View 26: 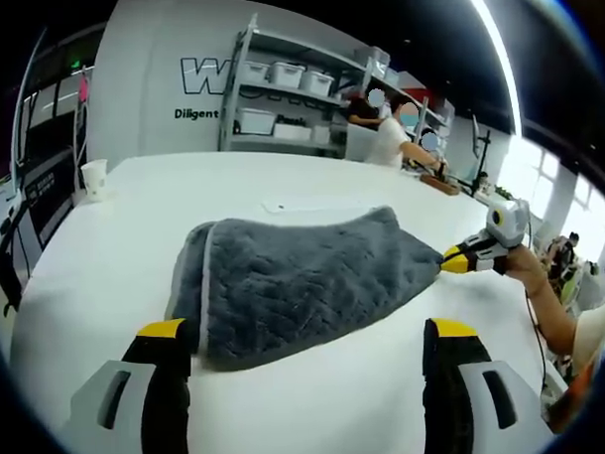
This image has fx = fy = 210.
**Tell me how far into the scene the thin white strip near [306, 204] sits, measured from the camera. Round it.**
Approx. 46 centimeters

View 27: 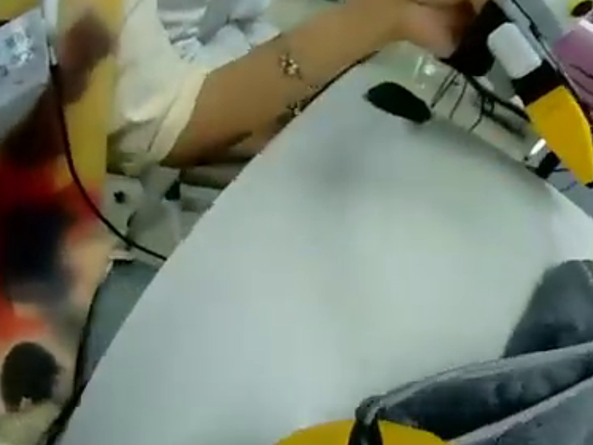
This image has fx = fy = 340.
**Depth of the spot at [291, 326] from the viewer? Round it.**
Approx. 19 centimeters

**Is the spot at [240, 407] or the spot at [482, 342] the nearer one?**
The spot at [240, 407]

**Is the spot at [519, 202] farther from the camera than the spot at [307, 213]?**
Yes

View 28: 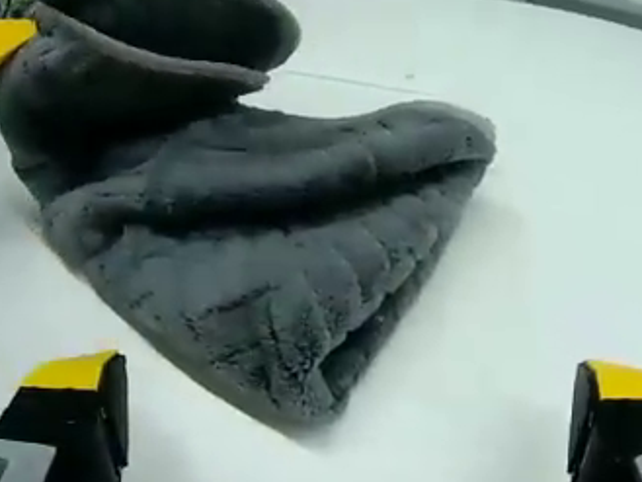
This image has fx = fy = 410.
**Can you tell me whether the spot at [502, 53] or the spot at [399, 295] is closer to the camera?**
The spot at [399, 295]

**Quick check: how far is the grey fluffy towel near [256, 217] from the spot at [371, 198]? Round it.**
Approx. 5 centimeters

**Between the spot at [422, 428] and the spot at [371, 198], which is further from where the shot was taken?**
The spot at [371, 198]

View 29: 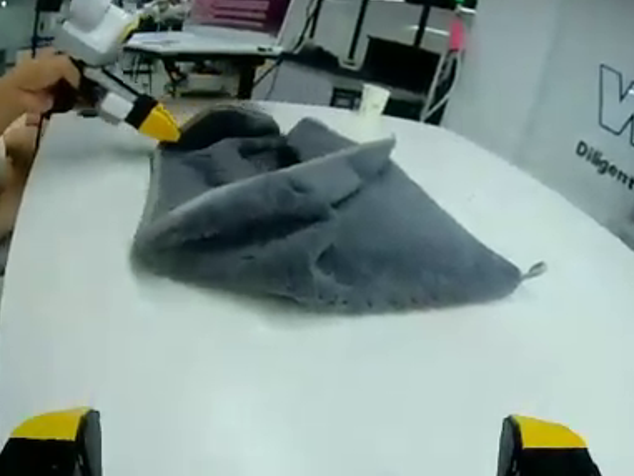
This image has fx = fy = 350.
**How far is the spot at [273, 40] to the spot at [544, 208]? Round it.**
Approx. 65 centimeters

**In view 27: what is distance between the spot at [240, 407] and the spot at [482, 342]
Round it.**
Approx. 18 centimeters

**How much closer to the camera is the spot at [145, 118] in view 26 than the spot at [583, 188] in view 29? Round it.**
42 centimeters

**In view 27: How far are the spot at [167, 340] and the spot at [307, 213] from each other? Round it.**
Approx. 14 centimeters

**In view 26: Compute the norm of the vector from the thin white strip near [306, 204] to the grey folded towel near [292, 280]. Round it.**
Approx. 29 centimeters

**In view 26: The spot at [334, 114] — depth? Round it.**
Approx. 271 centimeters

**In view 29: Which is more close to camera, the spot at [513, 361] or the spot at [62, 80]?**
The spot at [513, 361]

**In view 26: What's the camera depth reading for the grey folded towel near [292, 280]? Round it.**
Approx. 19 centimeters

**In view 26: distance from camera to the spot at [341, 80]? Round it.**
Approx. 253 centimeters

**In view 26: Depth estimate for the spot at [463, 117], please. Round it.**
Approx. 361 centimeters

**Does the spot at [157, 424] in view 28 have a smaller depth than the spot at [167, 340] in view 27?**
Yes

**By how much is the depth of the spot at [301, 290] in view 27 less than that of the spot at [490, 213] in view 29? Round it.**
27 centimeters

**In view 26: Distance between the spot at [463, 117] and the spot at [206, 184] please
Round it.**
Approx. 597 centimeters

